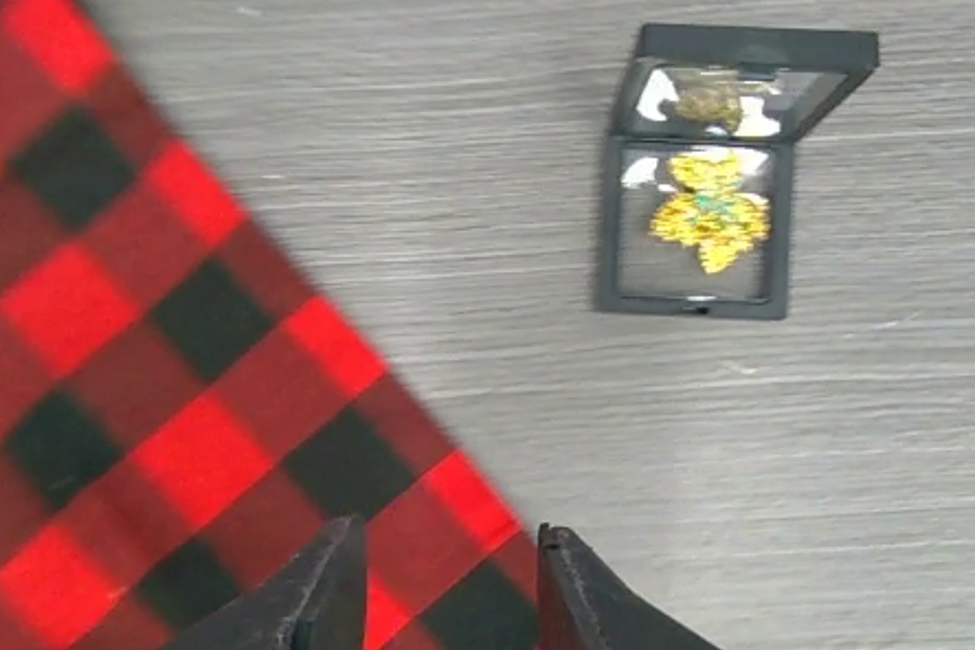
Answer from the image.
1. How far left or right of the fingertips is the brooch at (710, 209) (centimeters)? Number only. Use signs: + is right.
9.2
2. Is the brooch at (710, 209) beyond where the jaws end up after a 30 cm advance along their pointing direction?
No
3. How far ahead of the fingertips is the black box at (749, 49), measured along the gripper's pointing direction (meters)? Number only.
0.158
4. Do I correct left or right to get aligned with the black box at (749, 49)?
right
